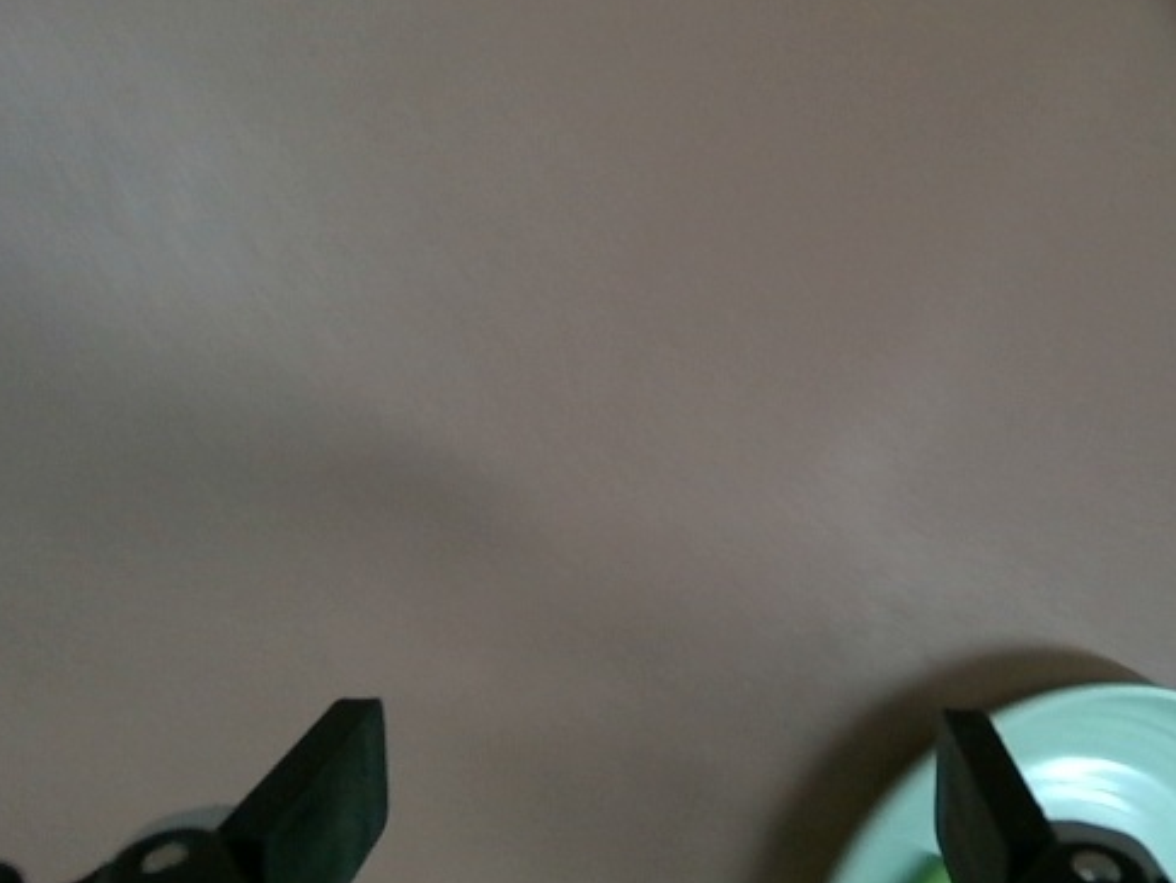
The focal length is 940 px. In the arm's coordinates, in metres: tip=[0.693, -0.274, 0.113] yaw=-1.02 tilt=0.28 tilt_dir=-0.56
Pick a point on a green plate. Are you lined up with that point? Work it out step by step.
Green plate: at (1153, 763)
Where the gripper would land: (588, 623)
Offset right in the image ≈ 0.186 m
Offset up in the image ≈ -0.058 m
Image right, in the arm's axes = (cos(yaw), sin(yaw)) = (cos(-1.02), sin(-1.02)) = (0.523, -0.852)
Image up, in the arm's axes = (-sin(yaw), cos(yaw)) = (0.852, 0.523)
Move = offset right × image right + offset up × image up = 0.186 × (0.523, -0.852) + (-0.058) × (0.852, 0.523) = (0.048, -0.189) m
New position = tip + move = (0.693, -0.274) + (0.048, -0.189) = (0.741, -0.463) m
Distance to move = √(0.048² + (-0.189)²) = 0.195 m
Lined up (within 0.02 m)? 0.195 ≥ 0.02, so no
